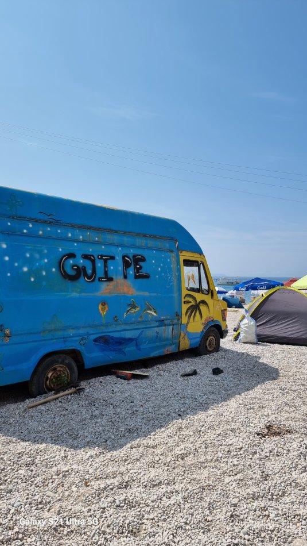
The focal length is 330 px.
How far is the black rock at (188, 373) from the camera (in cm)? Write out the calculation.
Opposite edges: (180, 376), (197, 371)
Real size ≈ 35.6 cm
Size in pixels = sqrt((197 - 180)^2 + (376 - 371)^2) = 18 px
Distance = focal length * real size / size in pixels = 330 * 35.6 / 18 = 652.7 cm
